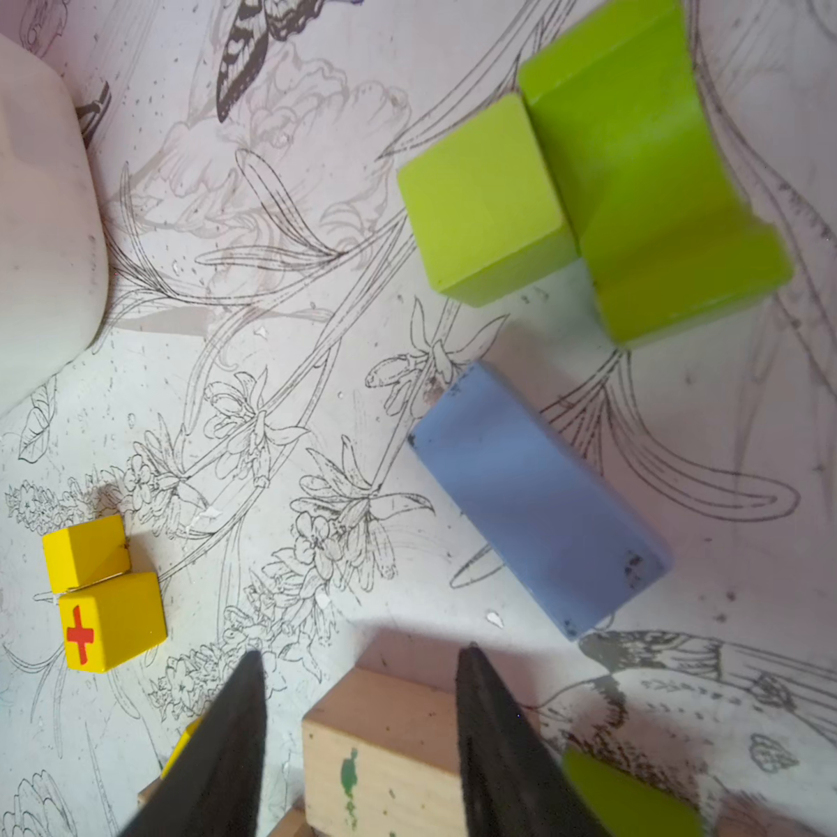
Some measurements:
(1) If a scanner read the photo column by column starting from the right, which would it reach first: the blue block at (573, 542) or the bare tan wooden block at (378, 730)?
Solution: The blue block.
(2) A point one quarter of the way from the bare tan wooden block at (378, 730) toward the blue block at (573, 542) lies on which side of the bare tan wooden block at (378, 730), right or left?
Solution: Right.
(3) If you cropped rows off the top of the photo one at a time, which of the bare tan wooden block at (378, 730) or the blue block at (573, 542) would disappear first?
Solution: The blue block.
